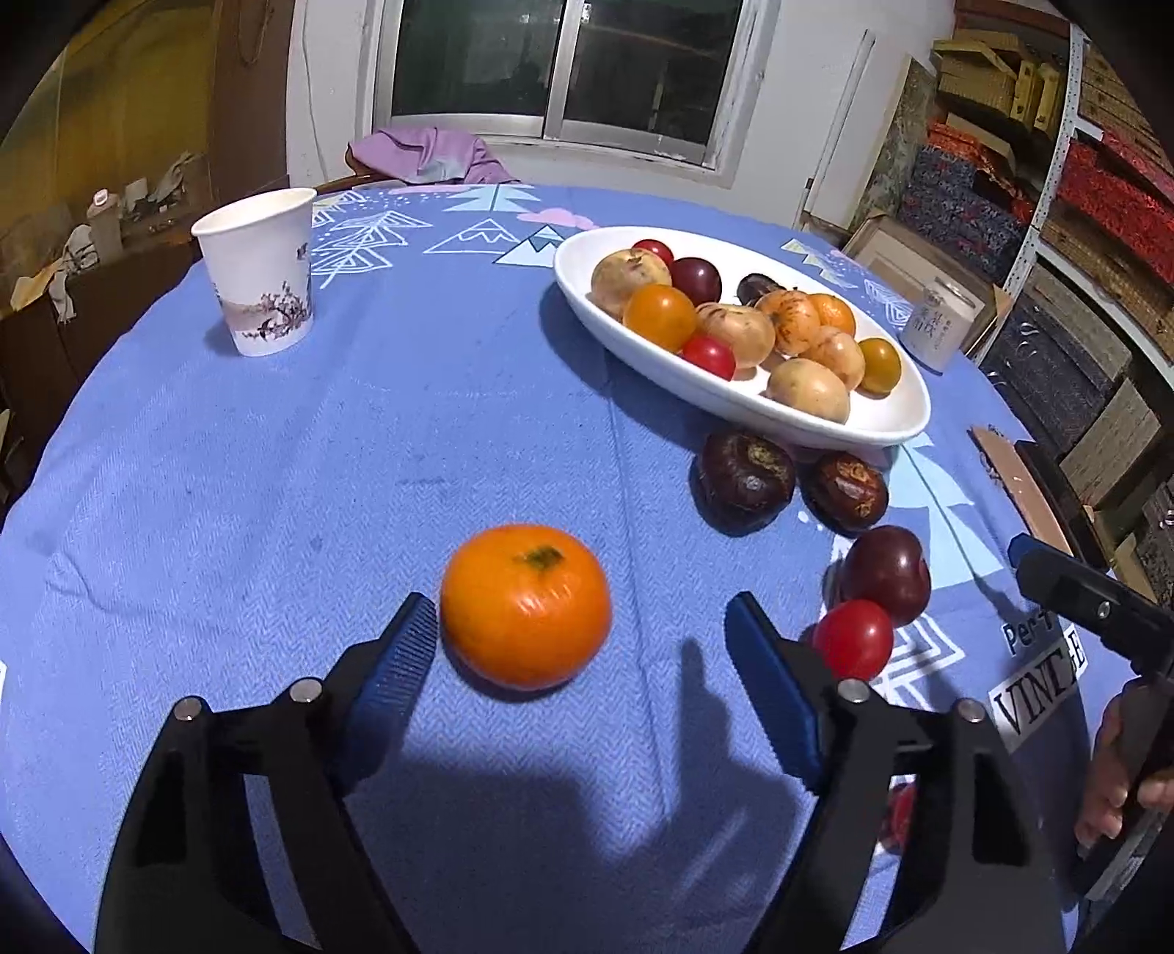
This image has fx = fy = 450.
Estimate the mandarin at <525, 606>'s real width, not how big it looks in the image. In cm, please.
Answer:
Side to side, the width of the mandarin at <525, 606> is about 4.4 centimeters.
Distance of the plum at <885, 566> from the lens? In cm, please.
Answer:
The plum at <885, 566> has a depth from the camera of 13.1 centimeters.
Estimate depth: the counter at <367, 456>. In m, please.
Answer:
Seen from the camera, the counter at <367, 456> lies at a depth of 0.166 meters.
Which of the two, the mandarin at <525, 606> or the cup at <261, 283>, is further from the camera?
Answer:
As for the mandarin at <525, 606> and the cup at <261, 283>, the farther away is the cup.
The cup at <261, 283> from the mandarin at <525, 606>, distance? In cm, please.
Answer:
The real-world distance between the cup at <261, 283> and the mandarin at <525, 606> is approximately 21.2 centimeters.
